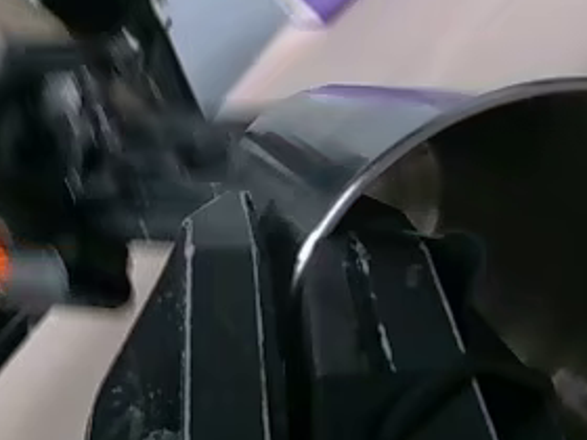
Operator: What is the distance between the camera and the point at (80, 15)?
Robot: 0.205 meters.
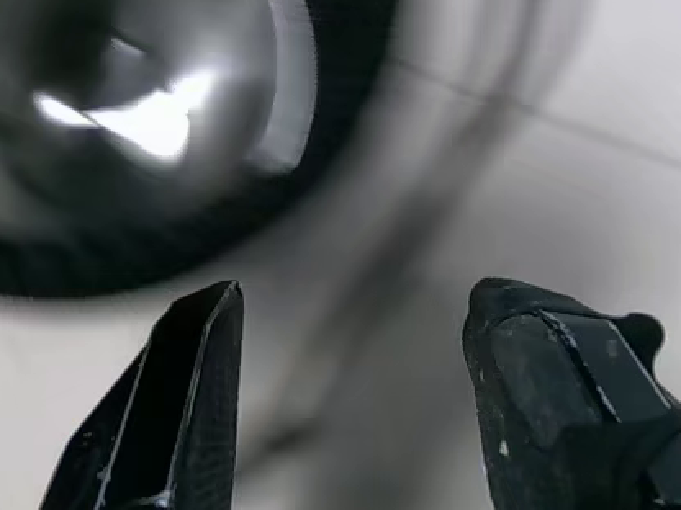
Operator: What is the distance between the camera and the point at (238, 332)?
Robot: 0.092 meters.
